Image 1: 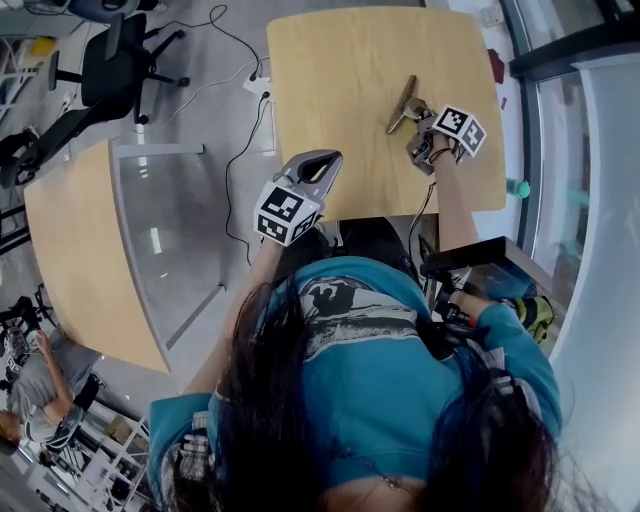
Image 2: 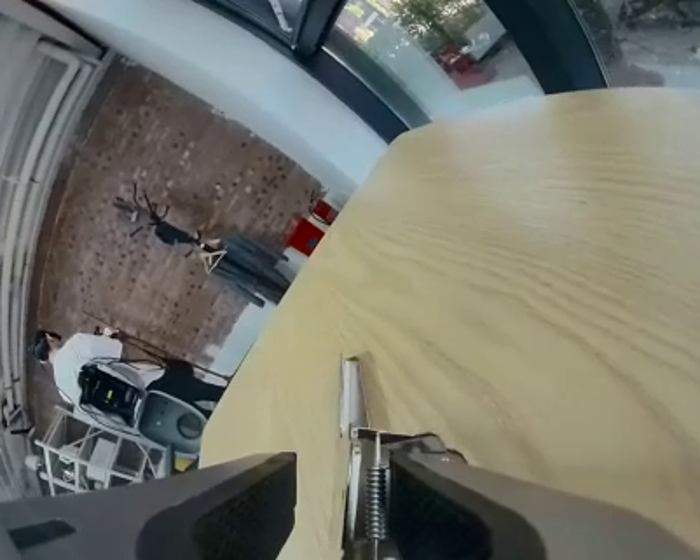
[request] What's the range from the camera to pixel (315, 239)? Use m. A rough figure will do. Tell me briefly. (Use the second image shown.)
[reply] Looking through the camera, pixel (315, 239) is about 1.7 m away.
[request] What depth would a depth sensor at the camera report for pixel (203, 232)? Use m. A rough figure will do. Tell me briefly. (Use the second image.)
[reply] The estimated depth of pixel (203, 232) from the camera is 2.3 m.
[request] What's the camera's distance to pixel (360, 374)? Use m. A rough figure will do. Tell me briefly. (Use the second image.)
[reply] The z-distance from the camera to pixel (360, 374) is 0.2 m.
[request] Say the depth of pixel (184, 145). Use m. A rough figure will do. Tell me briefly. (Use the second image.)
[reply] Pixel (184, 145) sits 2.0 m from the camera.
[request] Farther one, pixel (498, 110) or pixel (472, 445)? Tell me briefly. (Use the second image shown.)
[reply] Of pixel (498, 110) and pixel (472, 445), the one with the larger depth is pixel (498, 110).
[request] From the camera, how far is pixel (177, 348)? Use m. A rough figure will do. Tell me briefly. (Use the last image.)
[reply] Looking through the camera, pixel (177, 348) is about 2.6 m away.
